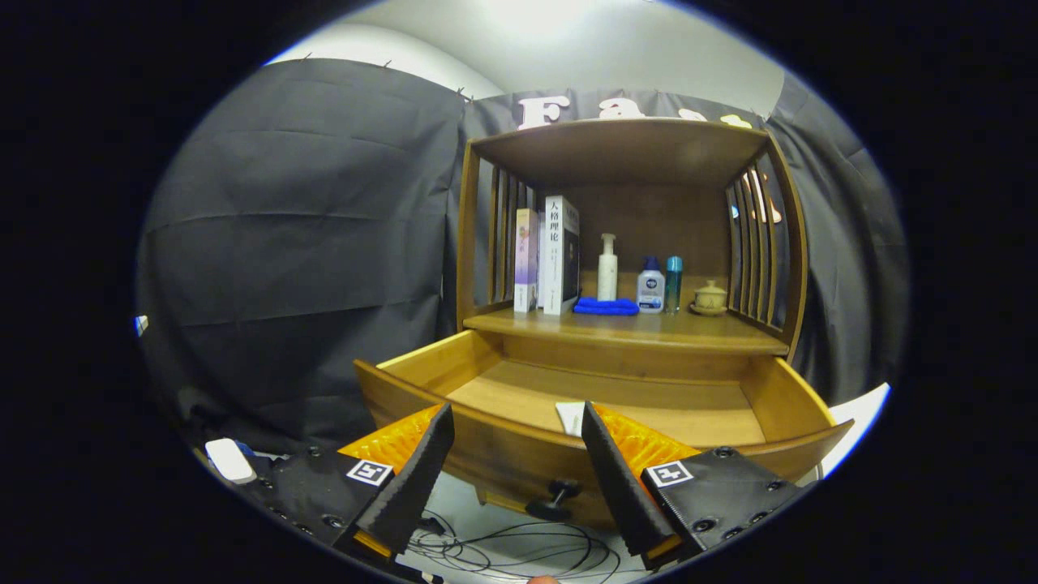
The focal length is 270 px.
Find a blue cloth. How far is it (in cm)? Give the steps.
Pixel: (606, 307)
Edge pixels: (574, 305), (638, 308)
Size in pixels = √((638 - 574)² + (308 - 305)²) = 64 px
Physical size ≈ 13.2 cm
Distance from the camera = focal length · physical size / size in pixels = 270 · 13.2 / 64 = 55.7 cm
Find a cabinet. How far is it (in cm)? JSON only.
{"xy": [624, 154], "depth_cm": 43.3}
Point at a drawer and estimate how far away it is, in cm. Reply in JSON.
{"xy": [520, 454], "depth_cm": 17.2}
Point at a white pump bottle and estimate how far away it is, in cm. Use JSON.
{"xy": [607, 268], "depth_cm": 56.7}
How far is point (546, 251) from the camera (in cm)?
51.1
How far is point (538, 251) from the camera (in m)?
0.542
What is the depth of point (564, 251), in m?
0.519
